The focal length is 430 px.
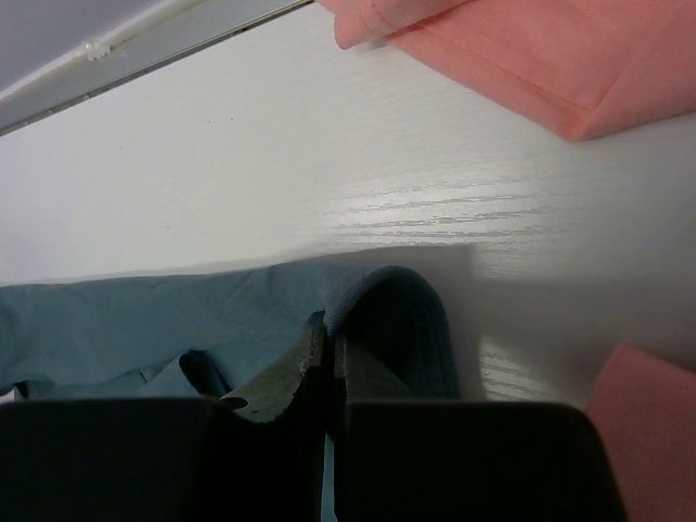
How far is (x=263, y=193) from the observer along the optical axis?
7.97 inches

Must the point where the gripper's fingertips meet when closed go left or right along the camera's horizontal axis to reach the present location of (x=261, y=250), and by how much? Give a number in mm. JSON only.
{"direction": "left", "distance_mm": 38}

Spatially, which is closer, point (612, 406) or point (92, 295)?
point (612, 406)

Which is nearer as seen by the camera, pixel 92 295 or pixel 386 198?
pixel 386 198

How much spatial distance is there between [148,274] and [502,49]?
0.247m

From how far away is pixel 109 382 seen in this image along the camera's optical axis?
324 mm

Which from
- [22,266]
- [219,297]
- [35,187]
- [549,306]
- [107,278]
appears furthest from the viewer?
[22,266]

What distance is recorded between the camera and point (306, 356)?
0.101 metres

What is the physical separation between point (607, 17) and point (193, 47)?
0.197 m

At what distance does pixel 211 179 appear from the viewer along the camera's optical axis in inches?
8.86

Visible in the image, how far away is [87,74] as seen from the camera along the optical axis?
0.311m

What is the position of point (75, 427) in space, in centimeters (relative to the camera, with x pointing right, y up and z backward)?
(-2.1, -1.3, -3.3)

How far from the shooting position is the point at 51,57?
32.8 centimetres

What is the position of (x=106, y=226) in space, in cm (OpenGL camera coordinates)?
(-17.7, 2.7, -30.9)

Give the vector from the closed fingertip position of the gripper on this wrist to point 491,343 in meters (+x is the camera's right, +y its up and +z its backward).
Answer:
(0.053, -0.008, 0.004)

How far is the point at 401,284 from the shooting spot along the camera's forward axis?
0.147 metres

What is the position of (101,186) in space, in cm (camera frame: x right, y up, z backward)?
(-17.7, 5.5, -30.4)

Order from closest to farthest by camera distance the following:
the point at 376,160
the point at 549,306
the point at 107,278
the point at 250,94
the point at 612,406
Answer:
the point at 612,406
the point at 549,306
the point at 376,160
the point at 250,94
the point at 107,278

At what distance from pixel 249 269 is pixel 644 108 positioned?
17.2cm

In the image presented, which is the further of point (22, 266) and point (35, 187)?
point (22, 266)

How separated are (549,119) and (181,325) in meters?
0.219

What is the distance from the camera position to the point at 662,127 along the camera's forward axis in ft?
0.355

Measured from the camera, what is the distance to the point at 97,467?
31 mm

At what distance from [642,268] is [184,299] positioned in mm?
220

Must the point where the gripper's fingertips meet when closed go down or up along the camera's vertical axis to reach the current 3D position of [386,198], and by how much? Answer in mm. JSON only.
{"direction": "up", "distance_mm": 44}

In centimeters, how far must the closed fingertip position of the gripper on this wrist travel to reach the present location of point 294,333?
5.4

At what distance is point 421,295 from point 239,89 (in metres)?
0.132
